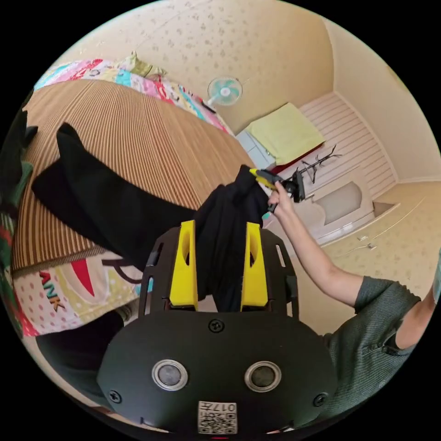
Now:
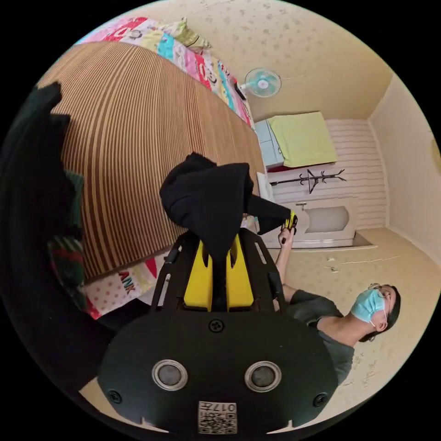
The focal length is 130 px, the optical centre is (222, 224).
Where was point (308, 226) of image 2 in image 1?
[325, 217]
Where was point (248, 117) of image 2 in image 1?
[223, 126]
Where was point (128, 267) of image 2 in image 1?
[49, 267]
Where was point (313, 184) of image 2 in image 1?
[313, 173]
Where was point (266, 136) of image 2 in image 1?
[250, 144]
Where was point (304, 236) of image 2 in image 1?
[325, 229]
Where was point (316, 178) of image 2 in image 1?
[313, 166]
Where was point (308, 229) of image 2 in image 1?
[325, 220]
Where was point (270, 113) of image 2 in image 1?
[246, 122]
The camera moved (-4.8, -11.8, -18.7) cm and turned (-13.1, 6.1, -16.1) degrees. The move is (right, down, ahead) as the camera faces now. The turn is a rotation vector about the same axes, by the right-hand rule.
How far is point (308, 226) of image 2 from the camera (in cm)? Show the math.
Same point in image 1: (325, 217)
Lens distortion: too large to triangulate
Depth by eye ≈ 226.4 cm
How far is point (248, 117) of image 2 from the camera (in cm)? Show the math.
Same point in image 1: (223, 126)
Lens distortion: too large to triangulate
Depth by eye ≈ 108.9 cm
